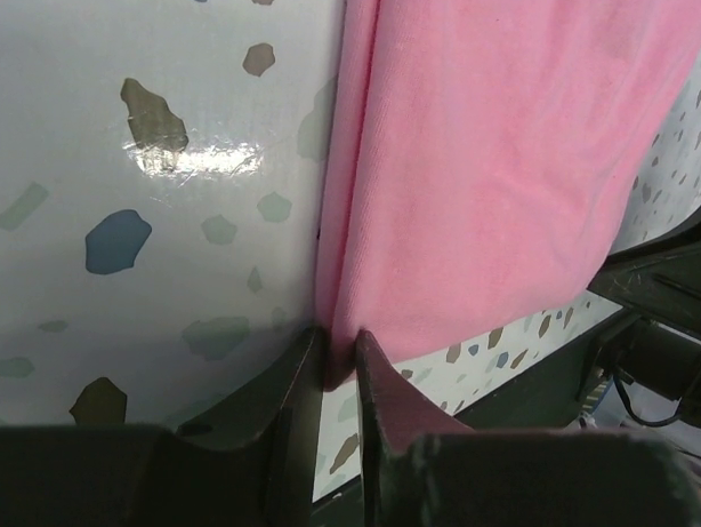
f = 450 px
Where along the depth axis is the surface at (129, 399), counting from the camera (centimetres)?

The surface at (129, 399) lies at roughly 12 cm from the camera.

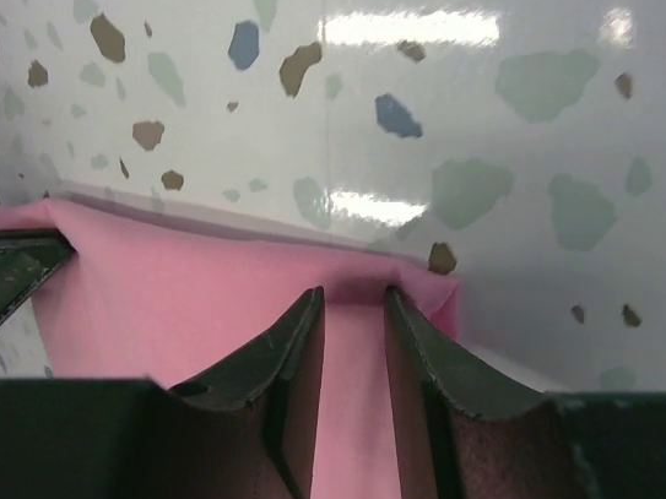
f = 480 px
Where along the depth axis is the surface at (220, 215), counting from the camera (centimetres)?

The surface at (220, 215) lies at roughly 19 cm from the camera.

